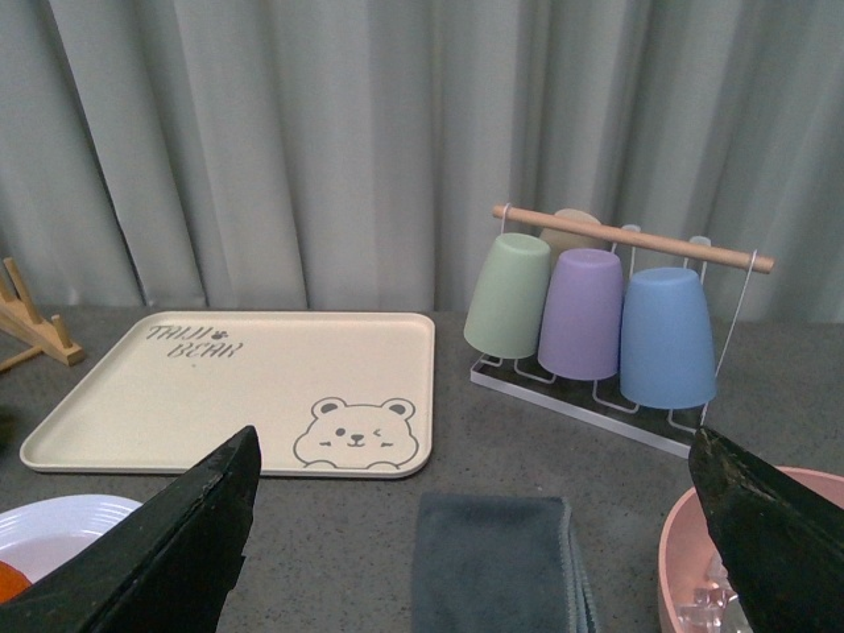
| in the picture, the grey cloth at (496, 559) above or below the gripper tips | below |
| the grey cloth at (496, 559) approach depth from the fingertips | 6.5 in |
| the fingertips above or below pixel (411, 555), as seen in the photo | above |
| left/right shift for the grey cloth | right: 1.7 in |
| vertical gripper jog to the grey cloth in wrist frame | down: 10.5 in |
